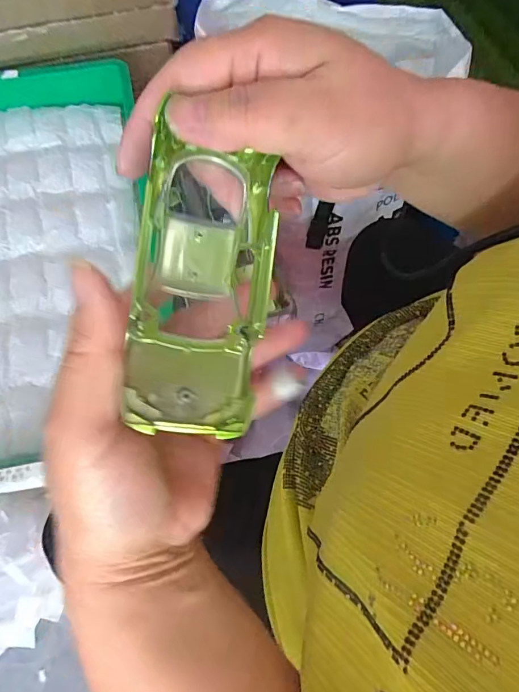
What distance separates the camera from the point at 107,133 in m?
0.634

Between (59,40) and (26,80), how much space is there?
0.256ft

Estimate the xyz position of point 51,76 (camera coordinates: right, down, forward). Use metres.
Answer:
(-0.283, -0.367, 0.618)

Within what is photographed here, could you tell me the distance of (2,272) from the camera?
0.535 metres

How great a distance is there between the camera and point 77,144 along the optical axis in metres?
0.624

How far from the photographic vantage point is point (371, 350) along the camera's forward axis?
0.391m

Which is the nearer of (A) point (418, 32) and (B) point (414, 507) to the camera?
(B) point (414, 507)

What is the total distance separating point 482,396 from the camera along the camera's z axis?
0.182 metres

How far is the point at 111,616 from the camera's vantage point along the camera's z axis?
0.172 meters

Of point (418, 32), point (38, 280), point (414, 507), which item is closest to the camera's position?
point (414, 507)

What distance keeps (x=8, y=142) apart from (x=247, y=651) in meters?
0.673

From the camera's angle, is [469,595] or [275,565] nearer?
[469,595]

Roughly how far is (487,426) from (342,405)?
18.1 cm

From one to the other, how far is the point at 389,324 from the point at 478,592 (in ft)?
0.963

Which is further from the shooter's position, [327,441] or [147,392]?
[327,441]

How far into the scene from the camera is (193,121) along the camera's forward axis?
0.177m

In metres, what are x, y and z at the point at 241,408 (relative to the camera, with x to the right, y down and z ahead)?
(-0.008, 0.027, 0.192)

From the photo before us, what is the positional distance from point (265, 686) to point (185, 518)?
0.083 meters

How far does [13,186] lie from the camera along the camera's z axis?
1.931 feet

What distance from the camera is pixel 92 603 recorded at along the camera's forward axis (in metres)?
0.172

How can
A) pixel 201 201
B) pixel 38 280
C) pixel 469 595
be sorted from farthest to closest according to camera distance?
pixel 38 280 > pixel 201 201 > pixel 469 595

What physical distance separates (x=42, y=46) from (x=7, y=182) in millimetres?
214

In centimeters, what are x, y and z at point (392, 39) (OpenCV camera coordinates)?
(20.6, -47.6, 70.4)
